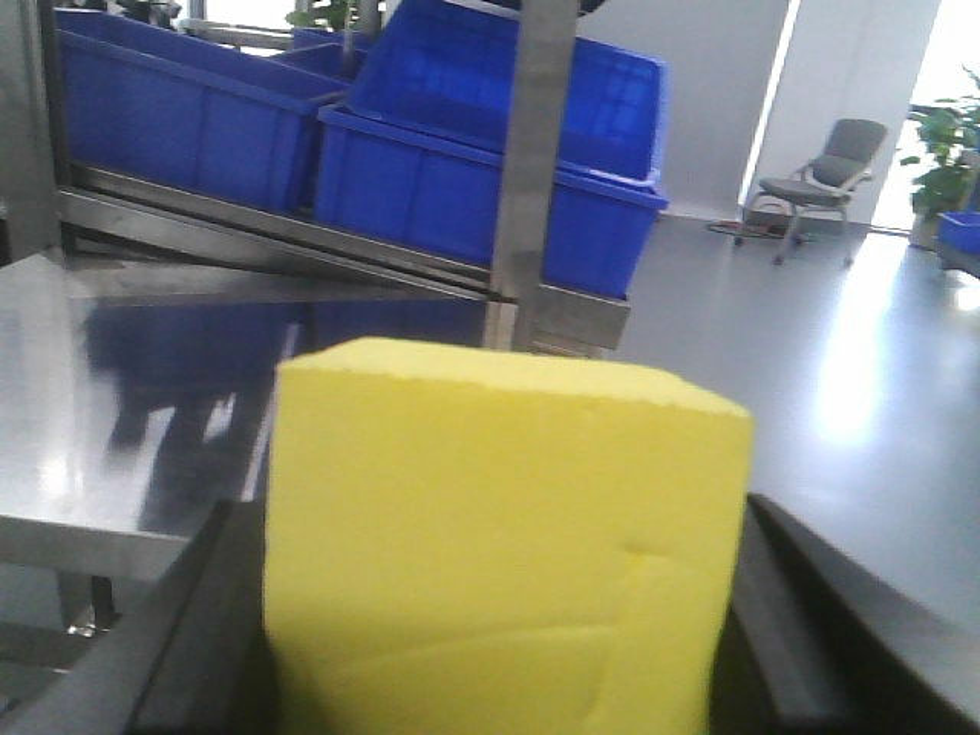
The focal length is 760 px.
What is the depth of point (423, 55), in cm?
126.1
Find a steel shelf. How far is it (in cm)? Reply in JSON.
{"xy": [123, 383], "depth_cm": 66.3}
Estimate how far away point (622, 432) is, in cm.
7.8
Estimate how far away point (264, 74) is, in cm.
118.5
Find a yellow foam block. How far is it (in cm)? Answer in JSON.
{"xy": [499, 538], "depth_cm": 7.9}
